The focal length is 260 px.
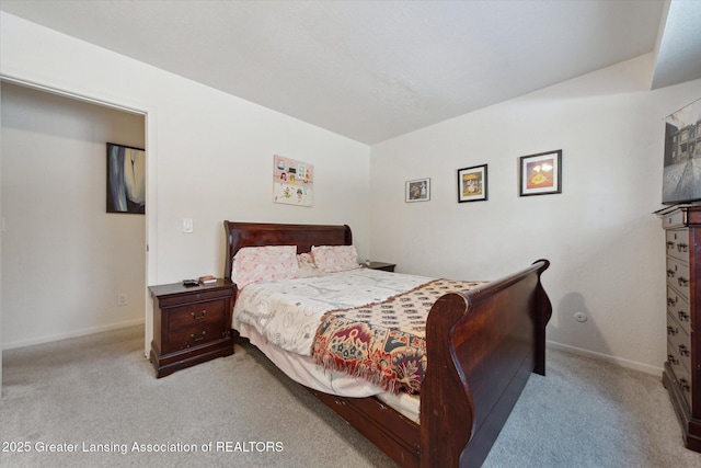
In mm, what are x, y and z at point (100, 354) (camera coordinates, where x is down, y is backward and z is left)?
(1052, -2256, 2186)

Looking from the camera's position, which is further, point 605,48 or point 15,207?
point 15,207

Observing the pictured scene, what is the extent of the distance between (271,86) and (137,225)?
2207mm

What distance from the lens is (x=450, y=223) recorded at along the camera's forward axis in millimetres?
3242

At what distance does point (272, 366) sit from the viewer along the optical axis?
2.13 meters

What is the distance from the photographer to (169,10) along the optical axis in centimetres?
169

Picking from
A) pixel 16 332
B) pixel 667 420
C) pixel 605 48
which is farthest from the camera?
pixel 16 332

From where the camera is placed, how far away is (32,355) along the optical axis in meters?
2.21

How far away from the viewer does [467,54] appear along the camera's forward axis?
2.08 meters

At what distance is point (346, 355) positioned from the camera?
1255mm

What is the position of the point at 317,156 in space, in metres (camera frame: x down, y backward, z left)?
(-1.07, -3.54, 0.46)

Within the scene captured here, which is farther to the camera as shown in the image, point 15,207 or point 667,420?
point 15,207

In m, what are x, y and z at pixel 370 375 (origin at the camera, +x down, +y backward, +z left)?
(0.63, -1.16, -0.09)

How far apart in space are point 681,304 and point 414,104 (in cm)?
264

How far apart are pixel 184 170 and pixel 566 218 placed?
3626mm

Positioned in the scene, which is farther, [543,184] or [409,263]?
[409,263]

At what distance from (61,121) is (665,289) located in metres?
5.55

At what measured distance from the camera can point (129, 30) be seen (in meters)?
1.85

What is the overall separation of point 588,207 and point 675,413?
1.53 metres

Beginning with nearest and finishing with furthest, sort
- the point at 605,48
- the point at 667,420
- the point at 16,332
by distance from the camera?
1. the point at 667,420
2. the point at 605,48
3. the point at 16,332

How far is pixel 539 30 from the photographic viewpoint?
1.82 metres

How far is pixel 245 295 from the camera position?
2.27 m

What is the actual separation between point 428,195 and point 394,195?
58 centimetres
